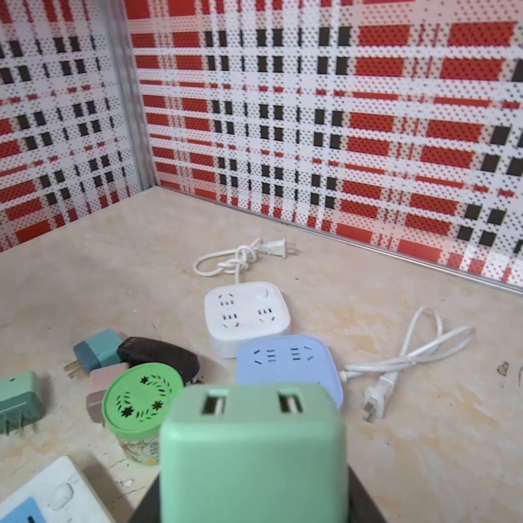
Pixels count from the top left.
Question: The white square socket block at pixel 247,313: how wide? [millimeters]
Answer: 98 millimeters.

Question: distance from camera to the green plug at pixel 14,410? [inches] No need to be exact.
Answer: 13 inches.

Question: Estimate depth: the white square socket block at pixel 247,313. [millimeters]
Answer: 403 millimeters.

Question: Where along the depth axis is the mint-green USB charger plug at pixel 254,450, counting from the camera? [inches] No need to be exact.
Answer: 3 inches.

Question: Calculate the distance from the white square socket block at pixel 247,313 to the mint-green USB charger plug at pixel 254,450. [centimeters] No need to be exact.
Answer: 34 centimeters.

